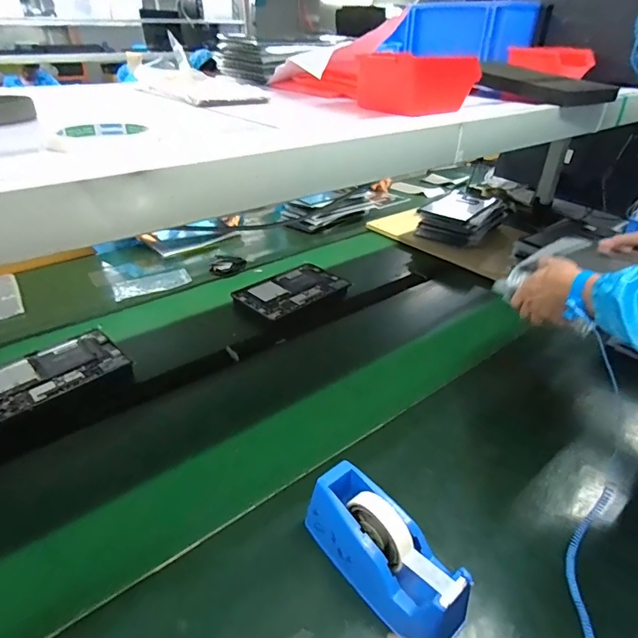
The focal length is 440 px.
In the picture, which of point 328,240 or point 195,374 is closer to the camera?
point 195,374

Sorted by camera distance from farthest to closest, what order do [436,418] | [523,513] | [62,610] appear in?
1. [436,418]
2. [523,513]
3. [62,610]

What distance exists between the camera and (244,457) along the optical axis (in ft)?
2.151

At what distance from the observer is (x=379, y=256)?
1294 mm

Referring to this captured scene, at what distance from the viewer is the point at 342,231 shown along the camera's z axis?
1.476 meters

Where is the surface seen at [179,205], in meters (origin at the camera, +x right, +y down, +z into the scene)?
(-0.113, -0.092, 0.360)

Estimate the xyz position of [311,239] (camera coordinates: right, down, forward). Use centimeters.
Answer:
(-2.6, -26.0, 145.4)

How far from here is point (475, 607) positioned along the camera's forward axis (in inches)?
19.85

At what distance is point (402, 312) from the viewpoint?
3.623 feet

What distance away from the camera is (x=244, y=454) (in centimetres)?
65.9

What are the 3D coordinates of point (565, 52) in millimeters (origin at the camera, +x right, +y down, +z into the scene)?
(508, -548, 916)

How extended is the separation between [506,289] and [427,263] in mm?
502

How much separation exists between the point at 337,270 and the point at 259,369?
49.5cm

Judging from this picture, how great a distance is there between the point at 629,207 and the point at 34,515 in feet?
5.478

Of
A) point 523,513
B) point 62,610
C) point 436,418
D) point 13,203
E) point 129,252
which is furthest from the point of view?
point 129,252

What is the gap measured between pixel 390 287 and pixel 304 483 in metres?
0.643

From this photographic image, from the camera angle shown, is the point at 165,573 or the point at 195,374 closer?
the point at 165,573

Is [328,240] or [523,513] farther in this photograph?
[328,240]

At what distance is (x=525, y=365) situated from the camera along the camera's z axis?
3.106ft

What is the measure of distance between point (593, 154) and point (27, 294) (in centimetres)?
165.4

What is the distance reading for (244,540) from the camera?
0.565m

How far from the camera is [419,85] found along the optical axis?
57.5cm

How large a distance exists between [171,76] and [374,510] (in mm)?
865
